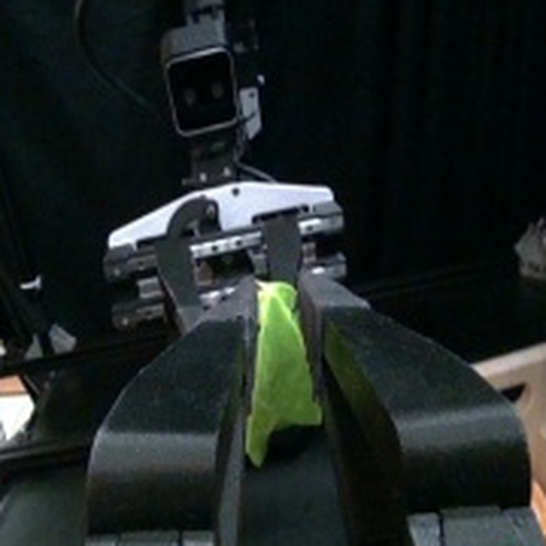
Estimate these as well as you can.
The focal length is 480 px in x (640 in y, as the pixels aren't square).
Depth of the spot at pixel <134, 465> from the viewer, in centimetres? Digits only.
7.1

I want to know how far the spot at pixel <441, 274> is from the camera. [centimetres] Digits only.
71.5

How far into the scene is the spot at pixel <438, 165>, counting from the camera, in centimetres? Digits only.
65.3

